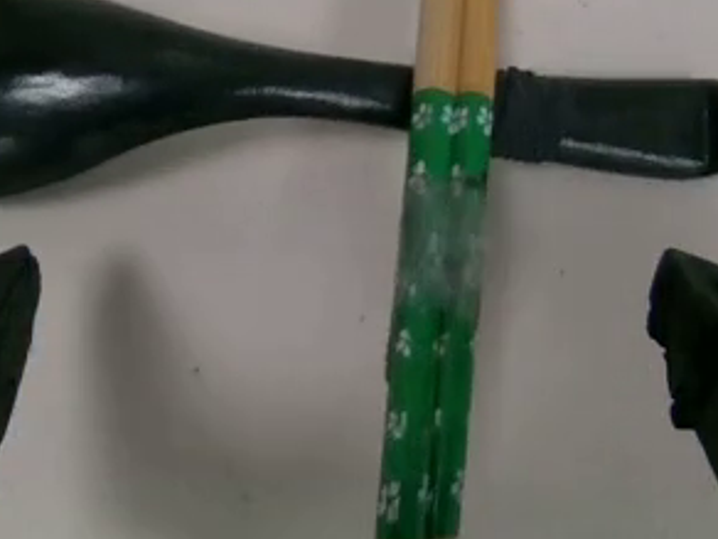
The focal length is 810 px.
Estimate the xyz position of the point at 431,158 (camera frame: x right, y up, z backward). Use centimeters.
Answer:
(1.1, 1.8, -13.3)

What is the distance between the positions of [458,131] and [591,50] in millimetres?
47

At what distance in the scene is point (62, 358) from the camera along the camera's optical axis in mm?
143

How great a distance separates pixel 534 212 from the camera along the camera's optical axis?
0.517ft

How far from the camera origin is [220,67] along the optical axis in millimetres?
128

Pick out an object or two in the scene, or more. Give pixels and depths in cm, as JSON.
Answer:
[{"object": "black spoon", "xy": [126, 92], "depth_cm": 12.6}, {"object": "desk", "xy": [249, 417], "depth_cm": 14.5}]

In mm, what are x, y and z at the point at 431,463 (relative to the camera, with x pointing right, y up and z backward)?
(11, -31, -127)

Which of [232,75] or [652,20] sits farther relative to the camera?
[652,20]

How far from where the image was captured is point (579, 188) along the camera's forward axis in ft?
0.523

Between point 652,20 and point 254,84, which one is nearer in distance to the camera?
point 254,84

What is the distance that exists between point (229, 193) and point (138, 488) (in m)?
0.058

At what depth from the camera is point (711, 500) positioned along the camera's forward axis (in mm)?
154

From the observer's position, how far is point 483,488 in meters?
0.149

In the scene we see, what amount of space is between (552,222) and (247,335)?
63 millimetres

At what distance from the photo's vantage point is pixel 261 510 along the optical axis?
0.143 metres

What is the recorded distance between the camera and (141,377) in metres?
0.144
